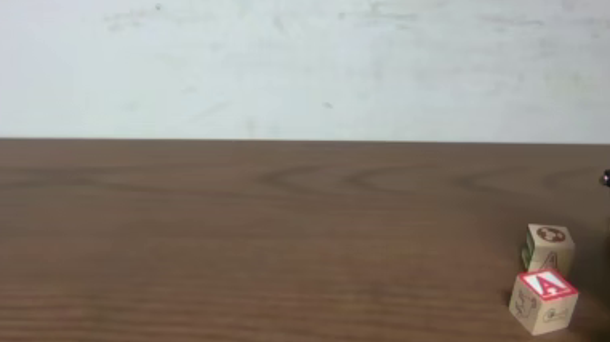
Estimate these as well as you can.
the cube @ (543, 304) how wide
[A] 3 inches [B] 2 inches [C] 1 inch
[B]
